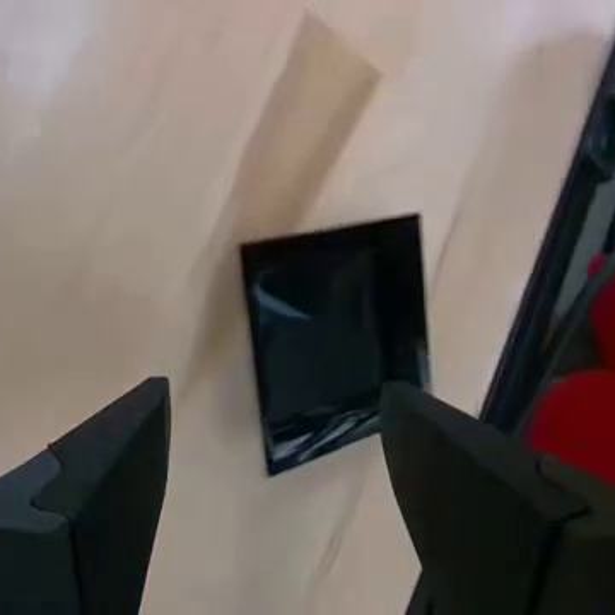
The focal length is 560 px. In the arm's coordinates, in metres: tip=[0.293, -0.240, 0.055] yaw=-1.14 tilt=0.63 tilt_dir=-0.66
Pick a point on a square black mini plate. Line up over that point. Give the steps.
Square black mini plate: pixel (332, 281)
Spot straight below the gripper: (164, 369)
Error right in the picture ≈ 0.058 m
Error up in the picture ≈ 0.024 m
Picture right, in the arm's axes = (cos(yaw), sin(yaw)) = (cos(-1.14), sin(-1.14)) = (0.418, -0.909)
Picture up, in the arm's axes = (-sin(yaw), cos(yaw)) = (0.909, 0.418)
Move = error right × picture right + error up × picture up = 0.058 × (0.418, -0.909) + 0.024 × (0.909, 0.418) = (0.046, -0.043) m
Goal = tip + move = (0.293, -0.240) + (0.046, -0.043) = (0.339, -0.283) m
Distance to move = √(0.046² + (-0.043)²) = 0.063 m
Lined up to begin with (within 0.02 m)? 0.063 ≥ 0.02, so no
